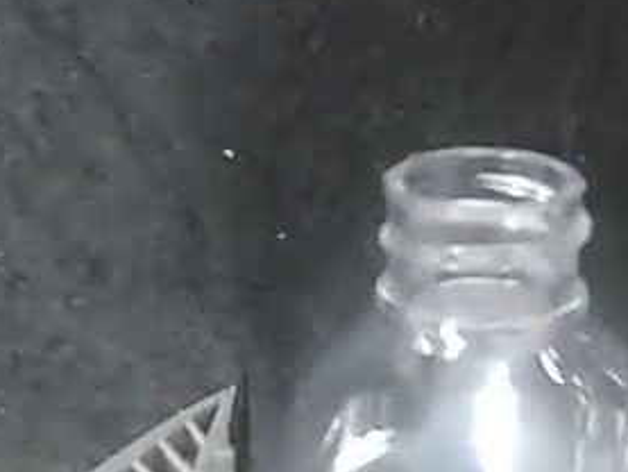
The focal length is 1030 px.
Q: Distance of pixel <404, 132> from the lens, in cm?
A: 12.1
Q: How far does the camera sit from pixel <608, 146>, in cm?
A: 11.5
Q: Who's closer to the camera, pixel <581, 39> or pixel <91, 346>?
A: pixel <581, 39>
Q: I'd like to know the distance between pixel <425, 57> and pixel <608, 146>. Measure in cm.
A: 2.3
